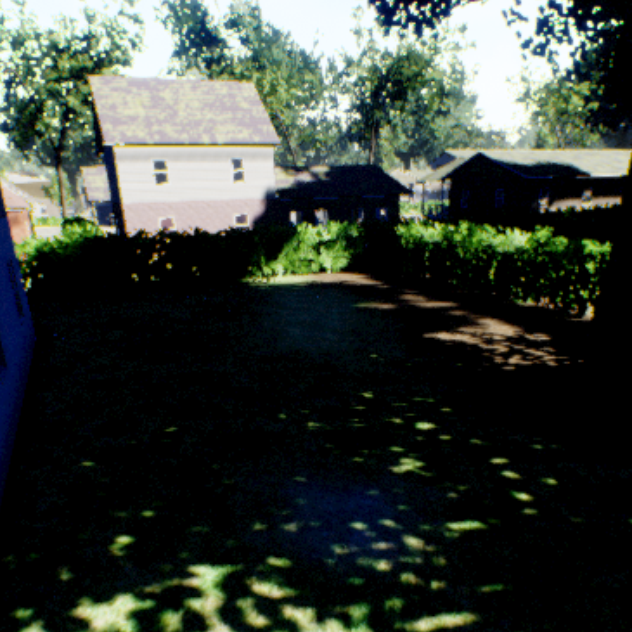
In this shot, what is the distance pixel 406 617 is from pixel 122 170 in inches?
1425

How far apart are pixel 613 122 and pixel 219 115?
92.8 ft

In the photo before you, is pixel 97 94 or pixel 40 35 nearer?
pixel 97 94

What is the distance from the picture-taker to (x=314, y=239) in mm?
29045

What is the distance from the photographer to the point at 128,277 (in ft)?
84.0

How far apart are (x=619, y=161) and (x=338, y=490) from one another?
57931mm

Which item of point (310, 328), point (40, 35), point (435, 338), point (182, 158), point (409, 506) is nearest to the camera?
point (409, 506)

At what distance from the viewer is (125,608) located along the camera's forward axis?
5286 mm

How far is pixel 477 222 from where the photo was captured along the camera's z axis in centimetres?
3138

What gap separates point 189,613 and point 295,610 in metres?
1.06

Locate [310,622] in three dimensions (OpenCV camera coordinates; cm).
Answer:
(-5, 299, 498)

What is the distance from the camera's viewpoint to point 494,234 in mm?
20661

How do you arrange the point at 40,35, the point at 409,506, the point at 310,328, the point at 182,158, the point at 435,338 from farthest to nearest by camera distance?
the point at 40,35, the point at 182,158, the point at 310,328, the point at 435,338, the point at 409,506

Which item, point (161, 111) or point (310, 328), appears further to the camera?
point (161, 111)

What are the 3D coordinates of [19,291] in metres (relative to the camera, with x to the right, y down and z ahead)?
(-7.90, -0.53, 15.30)

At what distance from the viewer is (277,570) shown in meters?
5.79

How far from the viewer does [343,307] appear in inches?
794

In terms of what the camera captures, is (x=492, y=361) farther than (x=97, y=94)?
No

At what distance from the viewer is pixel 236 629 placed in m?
4.93

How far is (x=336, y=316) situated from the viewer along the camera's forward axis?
61.6 feet

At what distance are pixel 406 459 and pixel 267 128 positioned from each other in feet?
118

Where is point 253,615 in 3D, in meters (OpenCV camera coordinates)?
(-0.62, 2.98, 5.11)

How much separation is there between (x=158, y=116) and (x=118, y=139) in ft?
12.1
